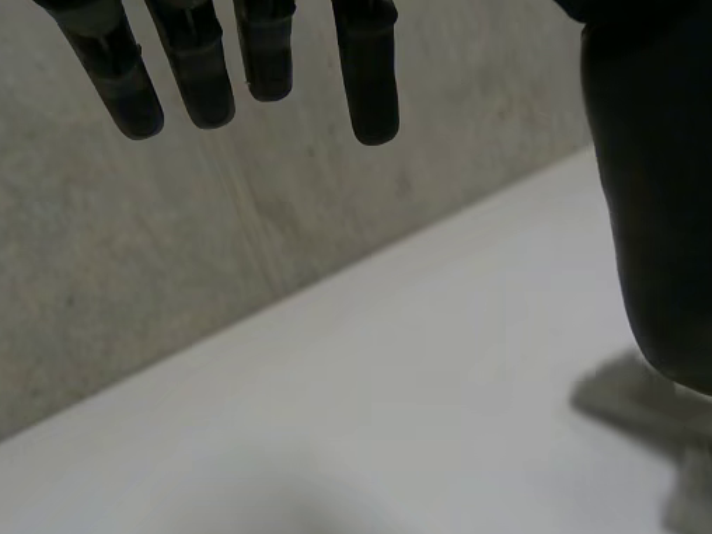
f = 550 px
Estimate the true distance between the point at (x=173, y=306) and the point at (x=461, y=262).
319 mm
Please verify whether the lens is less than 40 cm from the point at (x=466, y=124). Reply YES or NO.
NO
